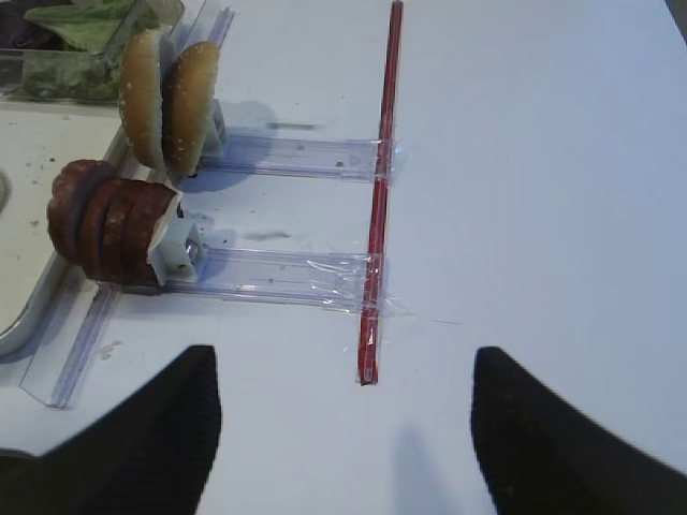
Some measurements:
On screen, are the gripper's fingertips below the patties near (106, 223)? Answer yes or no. yes
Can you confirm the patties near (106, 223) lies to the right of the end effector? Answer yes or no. no
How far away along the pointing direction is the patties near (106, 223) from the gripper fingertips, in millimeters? 179
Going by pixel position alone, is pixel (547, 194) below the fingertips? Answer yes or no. no
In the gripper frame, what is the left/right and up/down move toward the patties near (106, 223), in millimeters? left 132 / down 25
